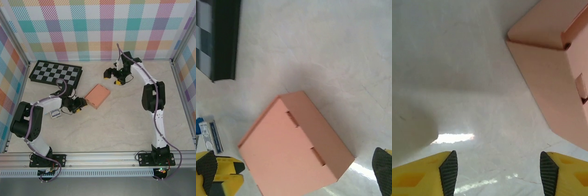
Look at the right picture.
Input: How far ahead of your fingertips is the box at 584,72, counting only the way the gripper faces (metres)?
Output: 0.013 m
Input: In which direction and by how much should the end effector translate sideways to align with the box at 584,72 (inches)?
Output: right: 1.6 in
